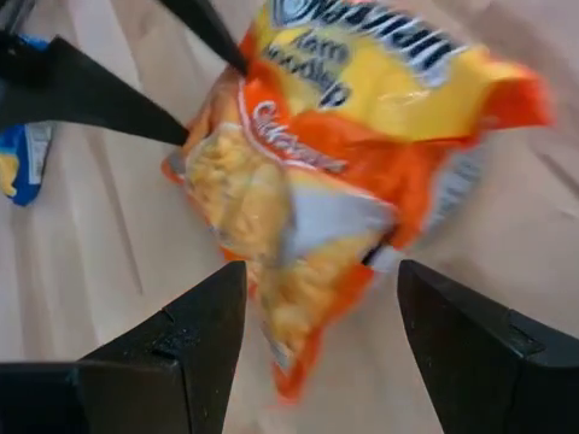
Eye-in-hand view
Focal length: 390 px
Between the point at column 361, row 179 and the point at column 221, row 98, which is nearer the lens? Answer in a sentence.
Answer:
Of the point at column 361, row 179 and the point at column 221, row 98, the one nearer the lens is the point at column 361, row 179.
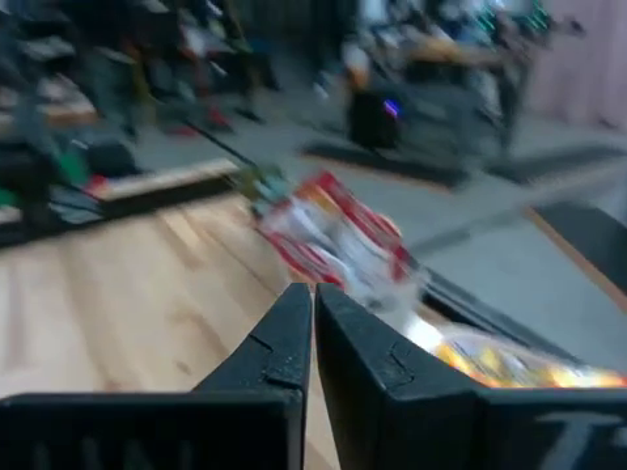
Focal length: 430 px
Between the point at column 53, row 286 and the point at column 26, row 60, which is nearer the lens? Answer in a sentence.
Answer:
Of the point at column 53, row 286 and the point at column 26, row 60, the one nearer the lens is the point at column 26, row 60.
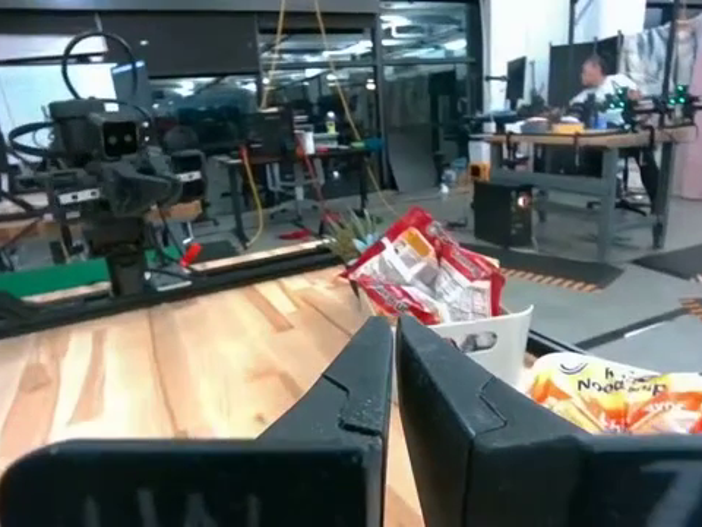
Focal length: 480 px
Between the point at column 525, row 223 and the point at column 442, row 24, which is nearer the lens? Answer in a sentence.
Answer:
Of the point at column 525, row 223 and the point at column 442, row 24, the one nearer the lens is the point at column 525, row 223.
